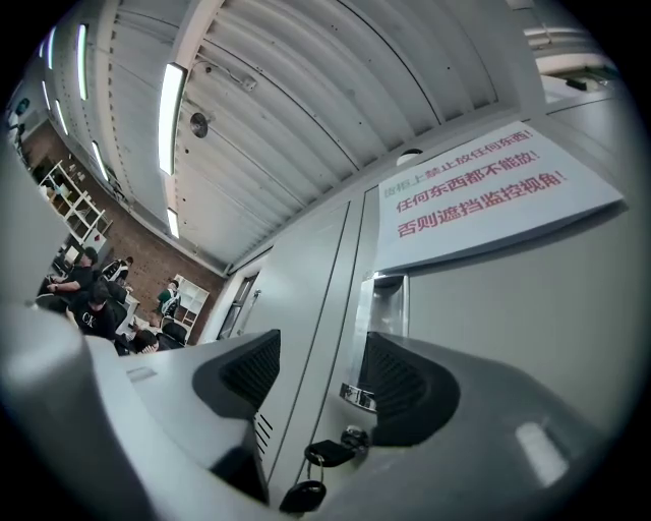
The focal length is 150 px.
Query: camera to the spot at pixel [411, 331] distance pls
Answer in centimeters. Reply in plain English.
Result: Along the camera's viewing axis, the spot at pixel [411, 331] is 8.4 centimeters out.
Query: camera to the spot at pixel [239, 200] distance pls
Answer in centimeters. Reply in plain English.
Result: Along the camera's viewing axis, the spot at pixel [239, 200] is 185.1 centimeters out.
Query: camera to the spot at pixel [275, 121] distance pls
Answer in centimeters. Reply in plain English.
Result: Along the camera's viewing axis, the spot at pixel [275, 121] is 96.4 centimeters out.
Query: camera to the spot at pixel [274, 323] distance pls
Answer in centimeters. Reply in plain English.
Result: Along the camera's viewing axis, the spot at pixel [274, 323] is 20.5 centimeters out.
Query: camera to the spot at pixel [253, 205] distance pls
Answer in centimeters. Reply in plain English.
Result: Along the camera's viewing axis, the spot at pixel [253, 205] is 185.4 centimeters out.
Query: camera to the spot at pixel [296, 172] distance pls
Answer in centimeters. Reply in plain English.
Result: Along the camera's viewing axis, the spot at pixel [296, 172] is 134.2 centimeters out.
